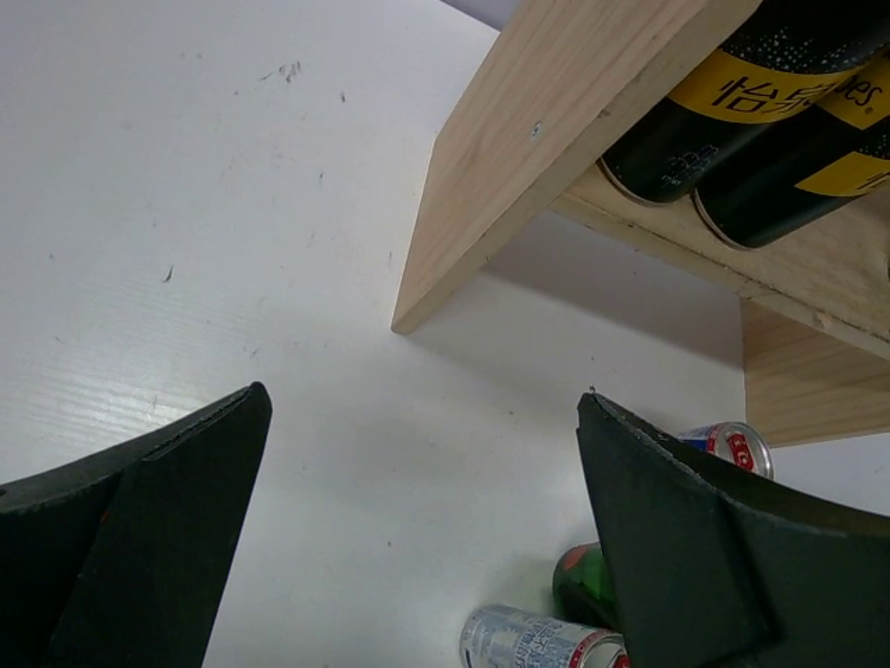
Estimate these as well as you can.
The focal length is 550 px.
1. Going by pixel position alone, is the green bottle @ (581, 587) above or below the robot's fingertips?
below
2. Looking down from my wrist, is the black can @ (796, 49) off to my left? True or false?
false
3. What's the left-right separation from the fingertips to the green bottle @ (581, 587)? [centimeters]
right by 10.3 centimeters
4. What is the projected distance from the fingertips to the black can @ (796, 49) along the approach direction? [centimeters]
10.8 centimeters
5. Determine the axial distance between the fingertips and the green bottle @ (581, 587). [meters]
0.026 meters
